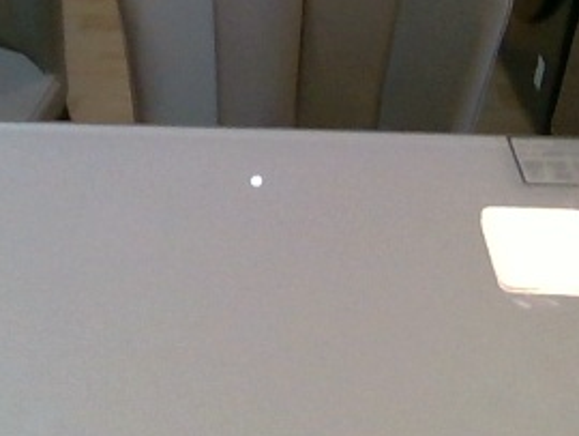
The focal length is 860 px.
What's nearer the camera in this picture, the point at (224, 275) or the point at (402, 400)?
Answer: The point at (402, 400) is closer.
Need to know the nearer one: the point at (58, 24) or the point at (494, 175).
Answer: The point at (494, 175) is the nearer one.
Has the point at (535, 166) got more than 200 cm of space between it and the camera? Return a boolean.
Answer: false
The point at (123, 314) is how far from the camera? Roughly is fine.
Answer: Its depth is about 61 cm.
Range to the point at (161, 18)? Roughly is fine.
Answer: Approximately 105 cm.
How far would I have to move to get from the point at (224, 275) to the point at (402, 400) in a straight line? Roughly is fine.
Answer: Roughly 16 cm.
